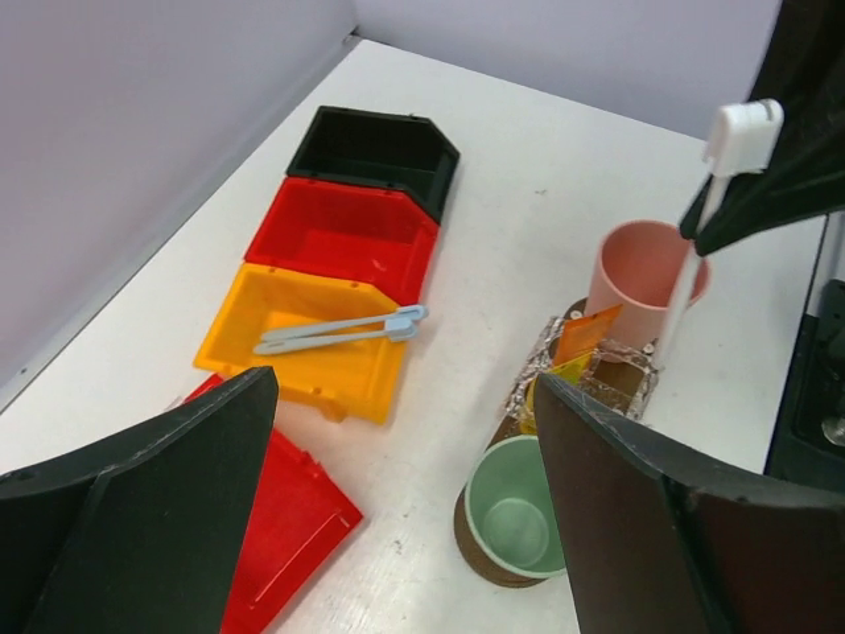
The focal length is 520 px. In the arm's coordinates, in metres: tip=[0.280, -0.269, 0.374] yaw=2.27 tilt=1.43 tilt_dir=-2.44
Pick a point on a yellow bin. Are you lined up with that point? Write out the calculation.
Yellow bin: at (347, 379)
Spot straight below the gripper: (435, 554)
Offset right in the picture ≈ -0.090 m
Offset up in the picture ≈ 0.166 m
Picture right, in the arm's axes = (cos(yaw), sin(yaw)) = (cos(2.27), sin(2.27)) = (-0.644, 0.765)
Picture up, in the arm's axes = (-sin(yaw), cos(yaw)) = (-0.765, -0.644)
Move = offset right * picture right + offset up * picture up = -0.090 * (-0.644, 0.765) + 0.166 * (-0.765, -0.644) = (-0.069, -0.176) m
Target = tip + move = (0.280, -0.269) + (-0.069, -0.176) = (0.211, -0.445) m
Distance to move = sqrt((-0.069)^2 + (-0.176)^2) = 0.189 m
Lined up (within 0.02 m)? 0.189 >= 0.02, so no
